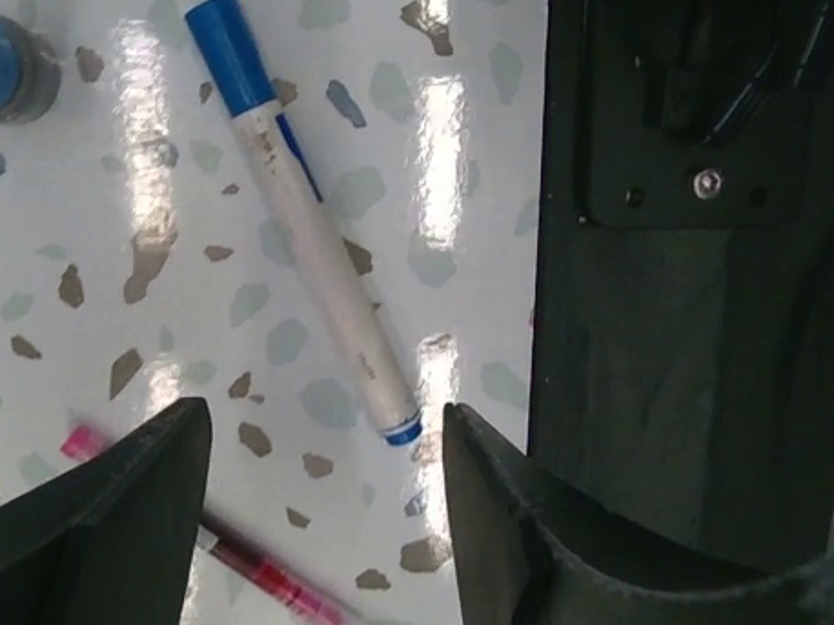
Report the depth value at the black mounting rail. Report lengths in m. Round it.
0.24m.
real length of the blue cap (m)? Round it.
0.03m.
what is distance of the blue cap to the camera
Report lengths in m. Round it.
0.20m.
